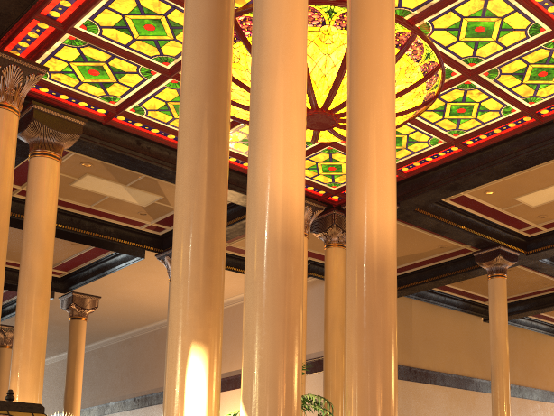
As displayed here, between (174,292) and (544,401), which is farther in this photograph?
(544,401)

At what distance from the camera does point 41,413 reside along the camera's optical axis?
1464mm

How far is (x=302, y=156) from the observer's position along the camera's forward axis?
5.01 metres

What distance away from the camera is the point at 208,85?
581 centimetres

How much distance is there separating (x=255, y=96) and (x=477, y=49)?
15.8 feet

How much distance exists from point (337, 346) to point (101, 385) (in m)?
13.7

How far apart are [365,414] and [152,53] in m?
6.01

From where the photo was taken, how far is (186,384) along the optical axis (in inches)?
198

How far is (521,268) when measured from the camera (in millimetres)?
16543

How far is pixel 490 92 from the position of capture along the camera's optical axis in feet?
32.8

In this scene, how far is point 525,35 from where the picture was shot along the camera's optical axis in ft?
29.0

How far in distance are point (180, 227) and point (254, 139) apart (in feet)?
2.88

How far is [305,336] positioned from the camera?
12.1m

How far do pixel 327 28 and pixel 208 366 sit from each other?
4.58 meters

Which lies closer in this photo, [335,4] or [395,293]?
[395,293]

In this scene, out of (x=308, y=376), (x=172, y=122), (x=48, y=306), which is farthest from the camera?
(x=308, y=376)

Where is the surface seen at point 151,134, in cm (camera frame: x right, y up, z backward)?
(-169, 95, -1152)

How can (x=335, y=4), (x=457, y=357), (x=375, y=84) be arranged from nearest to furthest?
(x=375, y=84)
(x=335, y=4)
(x=457, y=357)

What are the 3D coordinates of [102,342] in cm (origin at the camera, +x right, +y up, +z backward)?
(-524, -412, -2474)

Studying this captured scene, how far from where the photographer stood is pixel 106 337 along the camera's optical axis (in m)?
24.4

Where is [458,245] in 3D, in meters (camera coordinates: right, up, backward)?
(3.58, -0.70, -15.40)

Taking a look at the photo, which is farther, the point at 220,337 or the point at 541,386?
the point at 541,386

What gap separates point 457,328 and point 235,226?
26.0 feet
